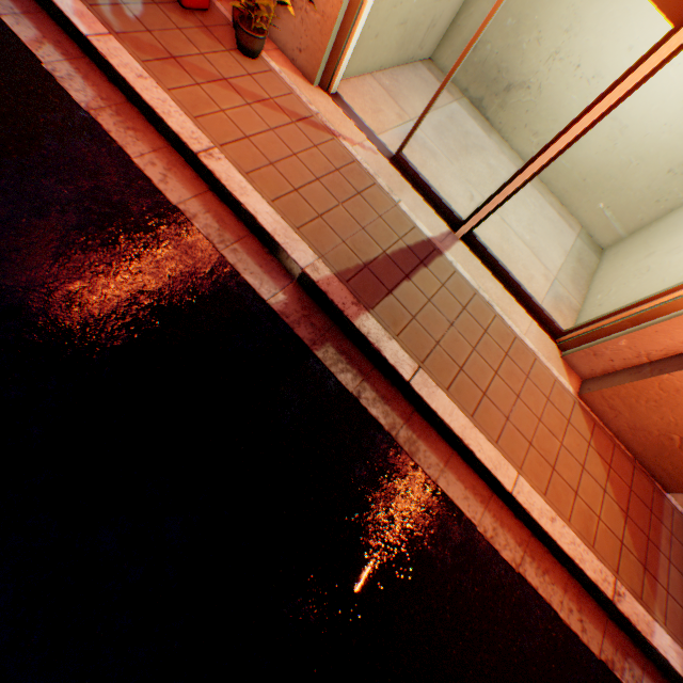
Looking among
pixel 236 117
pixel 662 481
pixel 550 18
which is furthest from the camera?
pixel 550 18

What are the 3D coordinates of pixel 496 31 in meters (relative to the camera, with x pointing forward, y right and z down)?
(5.12, 2.33, -4.65)

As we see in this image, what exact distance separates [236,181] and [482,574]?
405cm

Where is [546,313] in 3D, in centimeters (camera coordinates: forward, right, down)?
(420, 253, -35)

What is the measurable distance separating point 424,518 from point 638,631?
7.77 feet

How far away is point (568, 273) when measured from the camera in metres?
5.09

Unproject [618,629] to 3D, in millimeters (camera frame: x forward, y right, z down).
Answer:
(3281, 2661, 2763)

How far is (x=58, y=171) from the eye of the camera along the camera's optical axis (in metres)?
2.65

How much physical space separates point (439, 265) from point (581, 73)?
3.85m

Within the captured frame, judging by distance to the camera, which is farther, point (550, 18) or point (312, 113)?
point (550, 18)

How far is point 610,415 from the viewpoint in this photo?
3.93 metres

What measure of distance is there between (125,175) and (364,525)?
347cm

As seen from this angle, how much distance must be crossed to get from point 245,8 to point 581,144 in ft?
16.5

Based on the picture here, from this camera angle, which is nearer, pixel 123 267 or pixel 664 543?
pixel 123 267

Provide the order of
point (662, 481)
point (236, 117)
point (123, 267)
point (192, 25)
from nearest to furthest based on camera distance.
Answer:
point (123, 267) → point (236, 117) → point (192, 25) → point (662, 481)

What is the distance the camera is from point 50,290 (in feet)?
7.64

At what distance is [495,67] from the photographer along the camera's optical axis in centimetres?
537

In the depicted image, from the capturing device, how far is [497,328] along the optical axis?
3.90 meters

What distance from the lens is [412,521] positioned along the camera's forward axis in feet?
9.25

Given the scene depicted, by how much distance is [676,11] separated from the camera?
237 cm

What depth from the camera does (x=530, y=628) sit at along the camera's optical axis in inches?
115

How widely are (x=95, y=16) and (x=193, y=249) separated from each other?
239 cm
